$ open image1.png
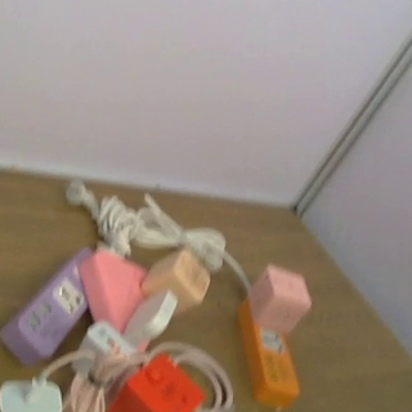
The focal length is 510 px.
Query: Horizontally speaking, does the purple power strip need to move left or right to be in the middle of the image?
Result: Right
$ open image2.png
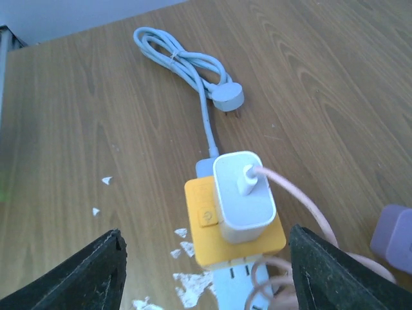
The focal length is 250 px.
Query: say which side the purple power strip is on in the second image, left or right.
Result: Right
